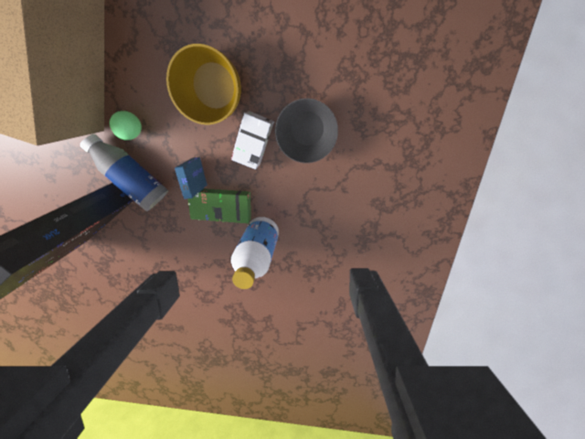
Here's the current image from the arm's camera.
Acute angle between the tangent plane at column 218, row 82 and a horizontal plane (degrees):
0
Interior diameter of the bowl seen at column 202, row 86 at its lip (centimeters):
9.4
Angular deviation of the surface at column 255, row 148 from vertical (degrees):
90
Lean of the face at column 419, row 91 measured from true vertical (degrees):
90
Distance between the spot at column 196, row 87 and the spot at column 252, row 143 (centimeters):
11.9
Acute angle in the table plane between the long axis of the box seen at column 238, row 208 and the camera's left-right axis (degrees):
2
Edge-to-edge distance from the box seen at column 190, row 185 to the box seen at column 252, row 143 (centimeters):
6.4
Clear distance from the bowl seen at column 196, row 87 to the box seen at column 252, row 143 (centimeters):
1.3
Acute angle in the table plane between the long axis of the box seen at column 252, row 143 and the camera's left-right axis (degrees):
69
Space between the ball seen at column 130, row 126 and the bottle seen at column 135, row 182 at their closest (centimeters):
2.1
